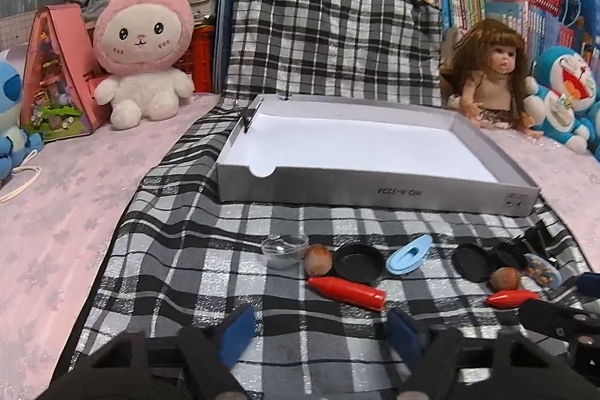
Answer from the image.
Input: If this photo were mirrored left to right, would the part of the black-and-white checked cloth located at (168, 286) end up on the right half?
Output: Yes
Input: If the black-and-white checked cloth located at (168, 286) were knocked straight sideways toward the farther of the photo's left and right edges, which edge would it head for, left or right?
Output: Right
